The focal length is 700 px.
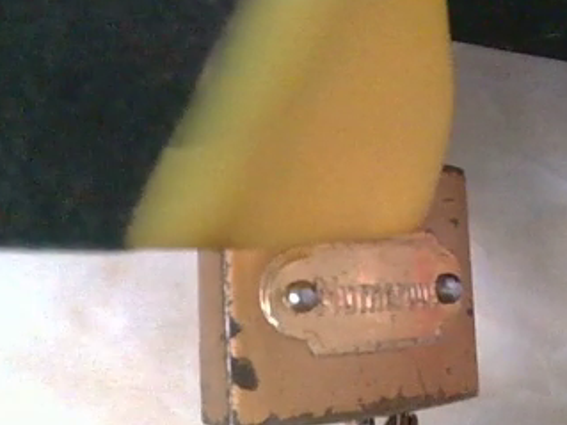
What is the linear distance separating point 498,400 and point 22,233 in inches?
3.90

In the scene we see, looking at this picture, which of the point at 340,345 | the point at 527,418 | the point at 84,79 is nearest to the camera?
the point at 84,79

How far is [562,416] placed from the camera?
0.11 m

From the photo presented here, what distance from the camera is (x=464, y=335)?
74 mm

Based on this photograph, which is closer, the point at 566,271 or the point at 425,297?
the point at 425,297

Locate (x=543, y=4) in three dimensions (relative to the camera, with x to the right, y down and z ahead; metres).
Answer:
(0.047, -0.038, 0.123)

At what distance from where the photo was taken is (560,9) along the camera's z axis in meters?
0.12

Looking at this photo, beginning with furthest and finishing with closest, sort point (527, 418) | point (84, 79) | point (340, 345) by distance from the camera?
point (527, 418), point (340, 345), point (84, 79)

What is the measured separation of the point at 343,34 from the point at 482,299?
0.09 m

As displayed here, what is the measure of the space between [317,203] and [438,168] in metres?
0.02

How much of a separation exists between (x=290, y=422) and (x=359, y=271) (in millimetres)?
16

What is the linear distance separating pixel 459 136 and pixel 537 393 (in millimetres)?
49

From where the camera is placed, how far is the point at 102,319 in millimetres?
131

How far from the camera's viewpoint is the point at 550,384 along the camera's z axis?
11.4 cm

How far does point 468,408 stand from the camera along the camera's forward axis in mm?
115

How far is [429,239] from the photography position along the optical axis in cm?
7.1

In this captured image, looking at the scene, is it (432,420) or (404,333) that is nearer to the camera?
(404,333)

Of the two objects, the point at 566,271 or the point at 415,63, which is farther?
the point at 566,271

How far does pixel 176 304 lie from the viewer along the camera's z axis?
13.0 centimetres

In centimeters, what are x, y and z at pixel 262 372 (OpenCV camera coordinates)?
(-0.2, 1.5, 6.7)

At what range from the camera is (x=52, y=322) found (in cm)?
13.3

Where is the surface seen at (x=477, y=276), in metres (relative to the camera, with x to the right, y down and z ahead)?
(0.035, 0.011, 0.122)

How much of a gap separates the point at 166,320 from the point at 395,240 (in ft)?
0.23
